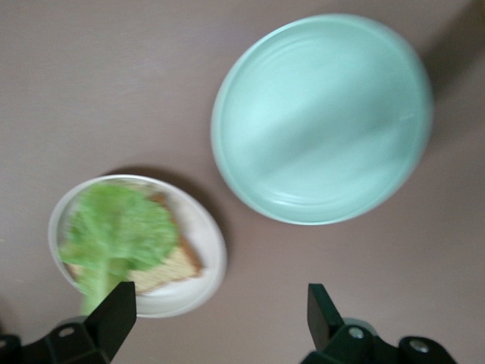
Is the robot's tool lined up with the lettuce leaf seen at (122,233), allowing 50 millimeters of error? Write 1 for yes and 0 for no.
0
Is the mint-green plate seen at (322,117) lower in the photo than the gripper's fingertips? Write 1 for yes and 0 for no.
0
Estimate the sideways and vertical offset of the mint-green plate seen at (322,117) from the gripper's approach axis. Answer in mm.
90 millimeters to the right / 110 millimeters up
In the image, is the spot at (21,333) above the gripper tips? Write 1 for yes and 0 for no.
0
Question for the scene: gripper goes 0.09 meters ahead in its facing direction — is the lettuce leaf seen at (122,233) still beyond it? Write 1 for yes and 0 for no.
1
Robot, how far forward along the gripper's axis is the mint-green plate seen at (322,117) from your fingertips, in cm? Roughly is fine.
~14 centimeters
